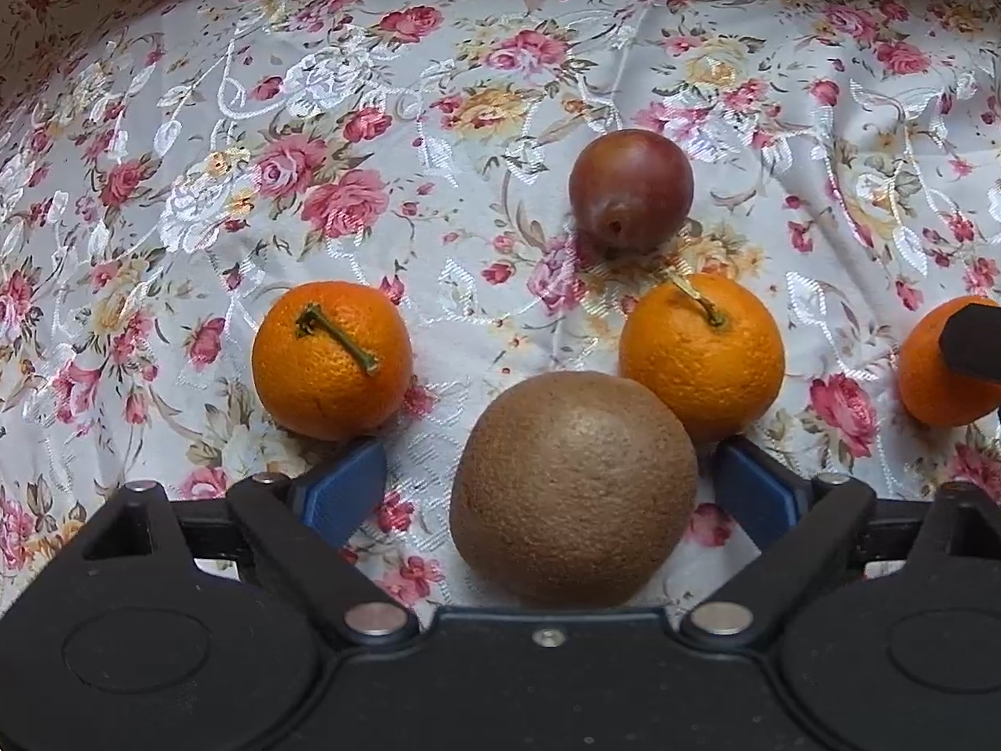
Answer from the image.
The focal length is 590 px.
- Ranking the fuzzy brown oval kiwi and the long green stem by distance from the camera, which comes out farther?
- the long green stem
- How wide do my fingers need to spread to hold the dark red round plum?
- 3.4 cm
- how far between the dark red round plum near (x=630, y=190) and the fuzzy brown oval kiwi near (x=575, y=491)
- 8.1 cm
